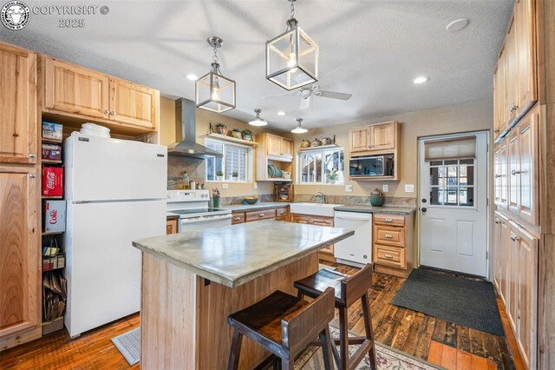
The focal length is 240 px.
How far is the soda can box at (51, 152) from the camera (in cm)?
207.2
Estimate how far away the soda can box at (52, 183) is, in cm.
204.5
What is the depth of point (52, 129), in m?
2.07
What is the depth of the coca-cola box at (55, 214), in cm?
203.9
